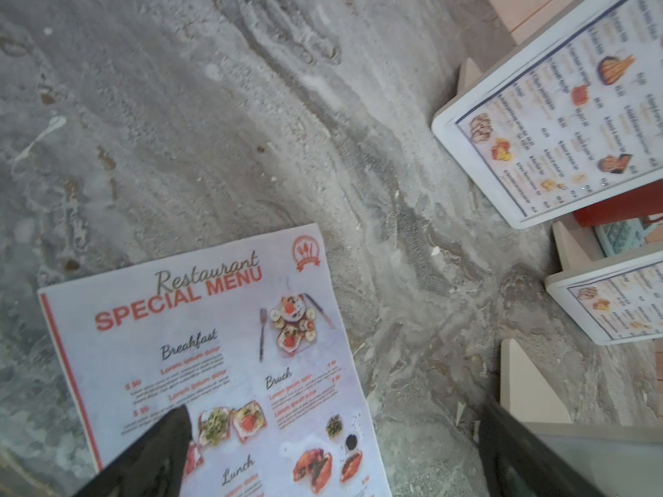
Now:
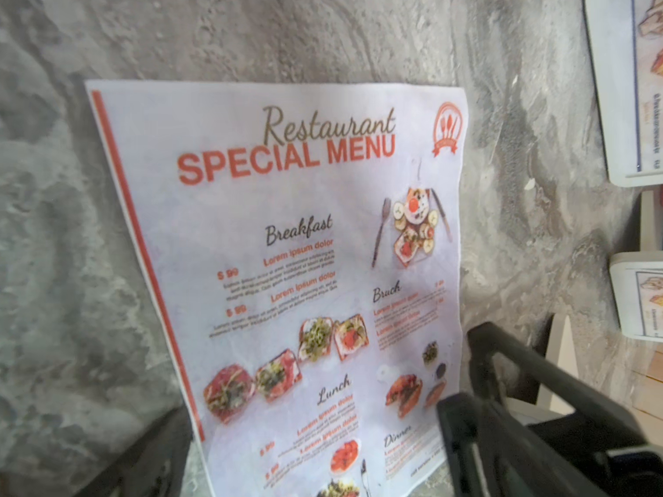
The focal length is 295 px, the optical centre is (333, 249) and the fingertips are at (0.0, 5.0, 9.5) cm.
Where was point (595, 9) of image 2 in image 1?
[441, 135]
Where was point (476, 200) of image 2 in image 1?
[392, 274]
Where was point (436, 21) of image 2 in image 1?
[329, 185]
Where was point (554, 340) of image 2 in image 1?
[504, 365]
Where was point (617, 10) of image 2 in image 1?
[454, 134]
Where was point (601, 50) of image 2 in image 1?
[457, 154]
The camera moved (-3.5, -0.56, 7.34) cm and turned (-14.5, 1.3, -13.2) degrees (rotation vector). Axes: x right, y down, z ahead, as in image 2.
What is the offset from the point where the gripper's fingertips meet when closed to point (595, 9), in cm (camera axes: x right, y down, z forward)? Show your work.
In image 1: (441, 135)
Lens distortion: small
With the camera's turn undone = (441, 135) rotated by (14.5, -1.3, 13.2) degrees = (482, 73)
Shift in x = 482 - 595 = -113 px
Pixels from centre = 482 - 333 = 149 px
Depth = (focal length × move right - pixels from centre × move ahead) / shift = (295 × (-3.5) - 149 × 7.34) / (-113) = (-1032.5 - 1093.66) / (-113) = -2126.16 / (-113) = 18.8 cm
Right of the camera ≈ 16.7 cm
Down from the camera ≈ -14.4 cm
From the fingertips = (right, down, depth) - fingertips = (16.7, -14.4, 18.8) - (0.0, 5.0, 9.5) = (16.7, -19.4, 9.3) cm
Between the fingers? no
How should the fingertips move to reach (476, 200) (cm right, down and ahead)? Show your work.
In image 1: (392, 274)
Lens distortion: small
With the camera's turn undone = (392, 274) rotated by (14.5, -1.3, 13.2) degrees = (387, 212)
Shift in x = 387 - 476 = -89 px
Pixels from centre = 387 - 333 = 54 px
Depth = (focal length × move right - pixels from centre × move ahead) / shift = (295 × (-3.5) - 54 × 7.34) / (-89) = (-1032.5 - 396.36) / (-89) = -1428.86 / (-89) = 16.1 cm
Right of the camera ≈ 7.8 cm
Down from the camera ≈ -2.5 cm
From the fingertips = (right, down, depth) - fingertips = (7.8, -2.5, 16.1) - (0.0, 5.0, 9.5) = (7.8, -7.5, 6.6) cm
Between the fingers? no
